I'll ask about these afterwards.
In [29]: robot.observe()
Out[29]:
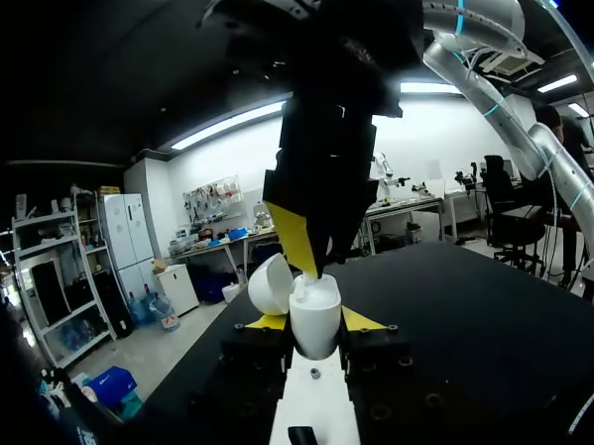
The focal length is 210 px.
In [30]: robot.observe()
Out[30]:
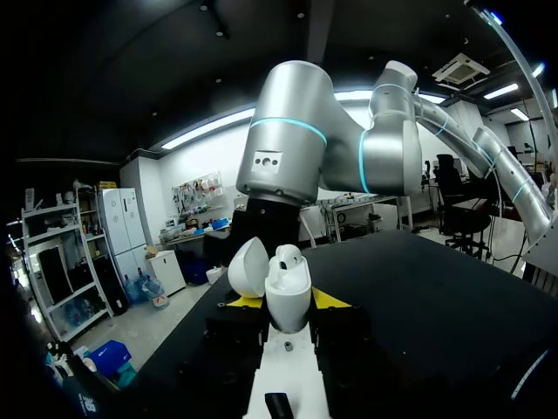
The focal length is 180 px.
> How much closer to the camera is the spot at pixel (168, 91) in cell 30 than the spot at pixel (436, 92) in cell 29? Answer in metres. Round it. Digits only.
0.5
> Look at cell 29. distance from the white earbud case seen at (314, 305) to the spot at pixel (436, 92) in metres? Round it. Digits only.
4.1
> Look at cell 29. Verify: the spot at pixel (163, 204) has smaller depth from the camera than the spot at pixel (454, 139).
No
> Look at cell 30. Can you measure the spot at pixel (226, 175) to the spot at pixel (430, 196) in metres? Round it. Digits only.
3.9
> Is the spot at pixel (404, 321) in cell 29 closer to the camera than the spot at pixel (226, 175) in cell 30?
Yes
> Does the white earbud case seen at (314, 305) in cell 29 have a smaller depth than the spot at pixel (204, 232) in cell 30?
Yes
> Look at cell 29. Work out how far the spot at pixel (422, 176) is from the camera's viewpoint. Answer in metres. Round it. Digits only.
2.7
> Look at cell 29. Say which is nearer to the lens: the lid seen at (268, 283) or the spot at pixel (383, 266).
lid seen at (268, 283)
